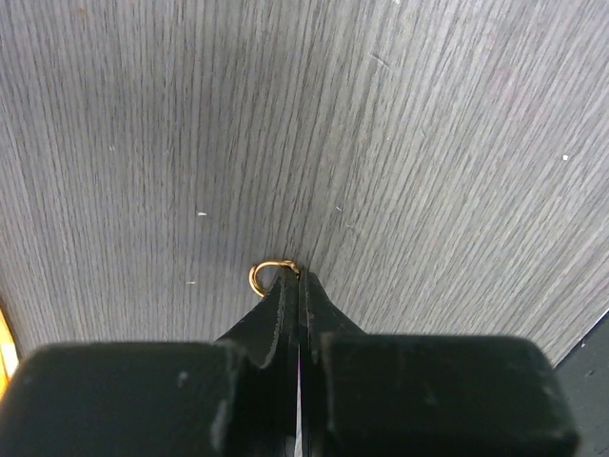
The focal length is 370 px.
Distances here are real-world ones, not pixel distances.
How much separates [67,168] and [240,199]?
60mm

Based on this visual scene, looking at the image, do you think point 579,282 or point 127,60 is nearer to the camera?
point 127,60

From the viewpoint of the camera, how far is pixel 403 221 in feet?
0.445

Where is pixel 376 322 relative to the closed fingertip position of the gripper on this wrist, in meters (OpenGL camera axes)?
(0.035, -0.022, -0.016)

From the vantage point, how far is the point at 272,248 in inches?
5.68

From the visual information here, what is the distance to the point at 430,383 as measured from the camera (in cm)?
3.2

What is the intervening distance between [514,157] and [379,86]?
51 millimetres

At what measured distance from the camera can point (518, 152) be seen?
120 mm

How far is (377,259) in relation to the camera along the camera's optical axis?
146 mm

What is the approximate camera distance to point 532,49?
0.104m

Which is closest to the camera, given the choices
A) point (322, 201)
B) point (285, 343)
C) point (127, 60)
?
point (285, 343)

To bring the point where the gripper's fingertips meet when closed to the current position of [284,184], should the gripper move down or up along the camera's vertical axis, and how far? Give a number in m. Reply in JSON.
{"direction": "up", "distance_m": 0.034}

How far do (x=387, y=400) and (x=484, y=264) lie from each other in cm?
13.1

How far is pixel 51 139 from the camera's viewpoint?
122 millimetres

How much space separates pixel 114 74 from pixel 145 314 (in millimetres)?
102

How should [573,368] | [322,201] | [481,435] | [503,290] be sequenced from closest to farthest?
[481,435] → [322,201] → [503,290] → [573,368]

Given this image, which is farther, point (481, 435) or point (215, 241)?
point (215, 241)

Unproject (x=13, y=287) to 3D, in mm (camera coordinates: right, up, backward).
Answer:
(-125, -24, -159)

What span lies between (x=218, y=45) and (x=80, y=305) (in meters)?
0.128

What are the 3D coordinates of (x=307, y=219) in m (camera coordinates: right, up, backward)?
(0.001, 0.004, -0.137)

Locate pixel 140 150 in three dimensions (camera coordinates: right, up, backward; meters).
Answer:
(-0.055, 0.026, -0.124)

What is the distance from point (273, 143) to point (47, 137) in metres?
0.075

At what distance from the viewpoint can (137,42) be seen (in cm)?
10.5

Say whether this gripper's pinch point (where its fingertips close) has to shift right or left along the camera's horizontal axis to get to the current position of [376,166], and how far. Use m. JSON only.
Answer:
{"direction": "right", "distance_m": 0.027}

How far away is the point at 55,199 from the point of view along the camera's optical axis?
0.442ft

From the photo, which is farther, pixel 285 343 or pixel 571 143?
pixel 571 143

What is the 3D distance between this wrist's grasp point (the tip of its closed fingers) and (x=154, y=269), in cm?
5.8
